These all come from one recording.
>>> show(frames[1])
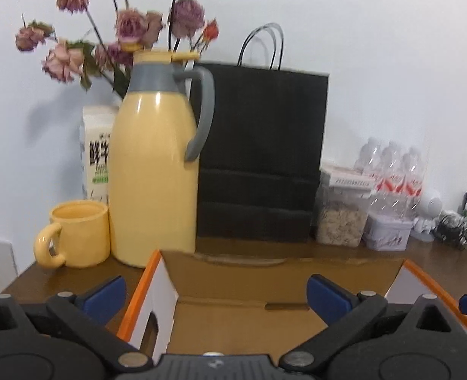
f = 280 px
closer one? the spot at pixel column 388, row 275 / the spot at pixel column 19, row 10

the spot at pixel column 388, row 275

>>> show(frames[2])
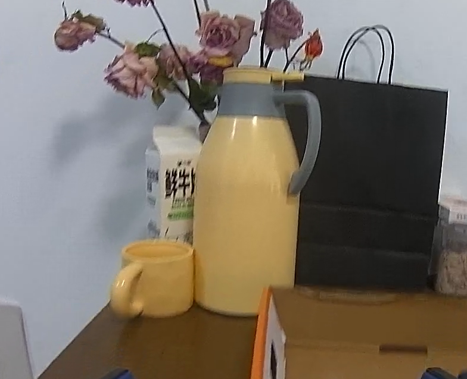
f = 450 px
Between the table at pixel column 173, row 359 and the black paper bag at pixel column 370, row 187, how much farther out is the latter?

21.9 cm

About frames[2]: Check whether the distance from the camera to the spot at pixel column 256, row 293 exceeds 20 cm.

yes

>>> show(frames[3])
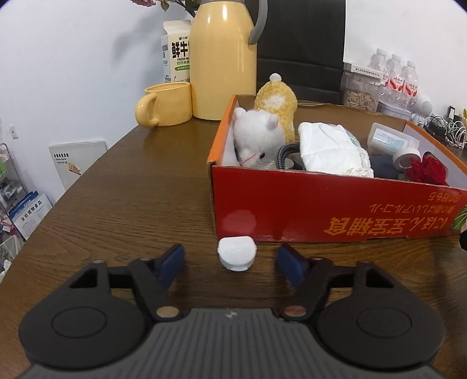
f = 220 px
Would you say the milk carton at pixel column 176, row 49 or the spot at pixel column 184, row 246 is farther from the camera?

the milk carton at pixel column 176, row 49

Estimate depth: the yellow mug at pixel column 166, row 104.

37.7 cm

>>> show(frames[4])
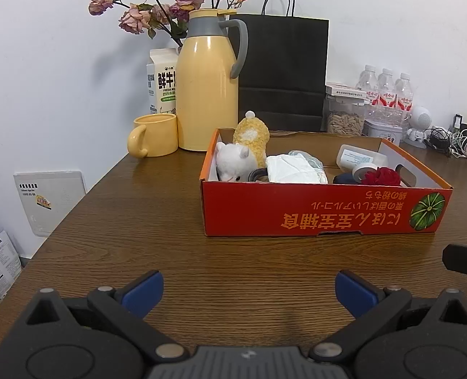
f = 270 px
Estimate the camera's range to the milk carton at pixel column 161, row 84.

58.9 cm

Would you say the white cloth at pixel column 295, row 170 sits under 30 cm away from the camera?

no

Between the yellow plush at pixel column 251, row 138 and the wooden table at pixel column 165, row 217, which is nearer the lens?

the wooden table

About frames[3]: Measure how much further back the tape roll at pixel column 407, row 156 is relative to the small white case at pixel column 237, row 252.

3.9 cm

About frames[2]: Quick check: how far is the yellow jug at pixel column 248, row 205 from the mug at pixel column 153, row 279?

14.7 cm

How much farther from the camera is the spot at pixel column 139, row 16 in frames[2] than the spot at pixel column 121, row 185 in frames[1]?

41.5 cm

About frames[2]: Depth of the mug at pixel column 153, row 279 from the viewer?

53.2 cm

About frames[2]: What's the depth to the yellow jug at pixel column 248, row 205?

53.7 cm

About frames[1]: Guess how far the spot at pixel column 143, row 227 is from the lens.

38.1 cm

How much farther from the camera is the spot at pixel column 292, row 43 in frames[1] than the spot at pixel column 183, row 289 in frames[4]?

32.9 cm

